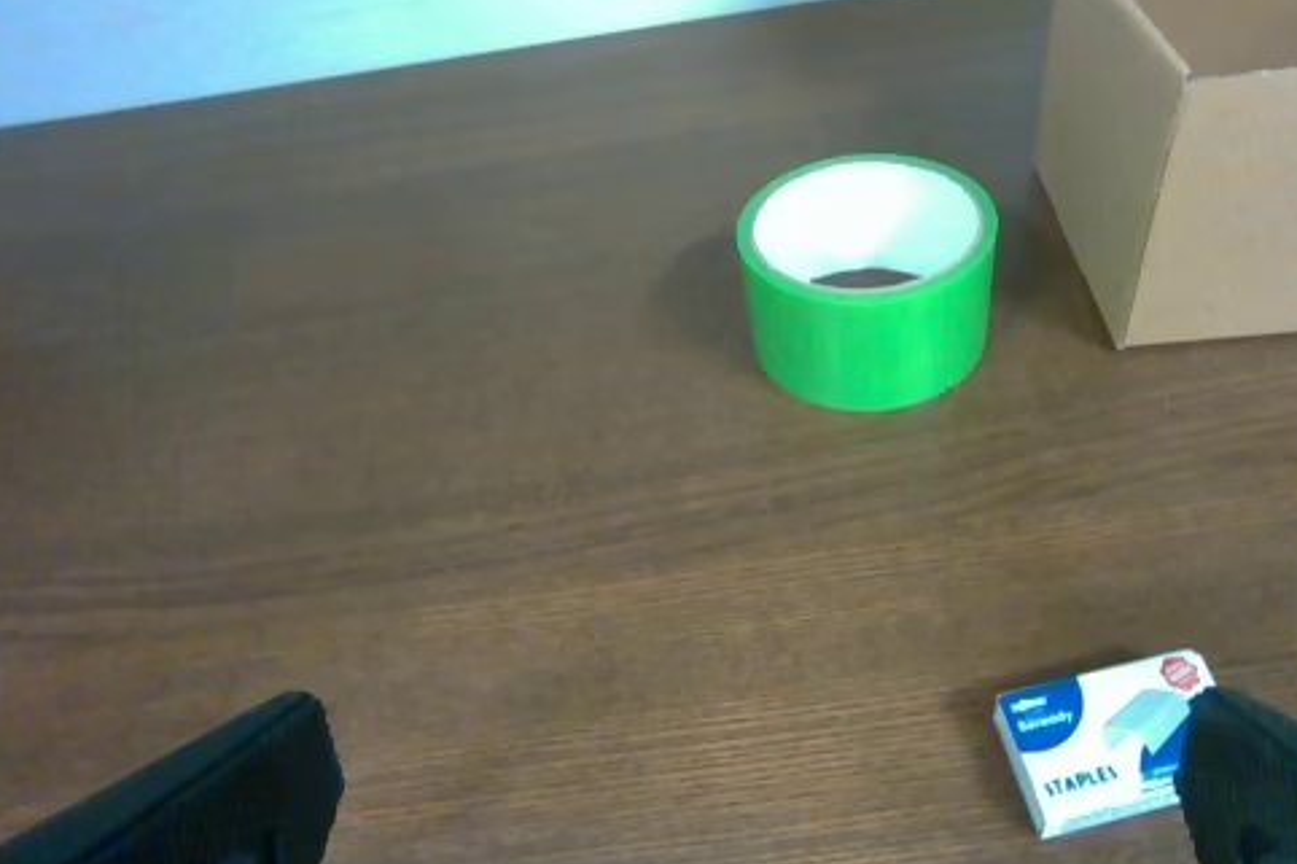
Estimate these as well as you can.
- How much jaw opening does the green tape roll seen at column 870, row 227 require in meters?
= 0.081
